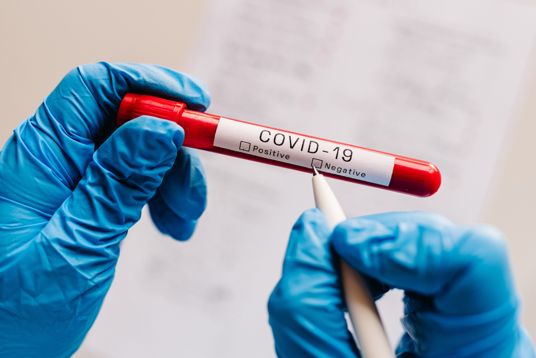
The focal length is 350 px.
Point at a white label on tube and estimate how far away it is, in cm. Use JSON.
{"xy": [303, 151], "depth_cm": 10.9}
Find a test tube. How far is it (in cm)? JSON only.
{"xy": [288, 147], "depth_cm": 10.9}
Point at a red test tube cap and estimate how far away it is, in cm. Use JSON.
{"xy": [148, 108], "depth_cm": 11.5}
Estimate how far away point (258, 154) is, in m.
0.111
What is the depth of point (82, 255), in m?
0.113
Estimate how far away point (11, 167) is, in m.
0.114
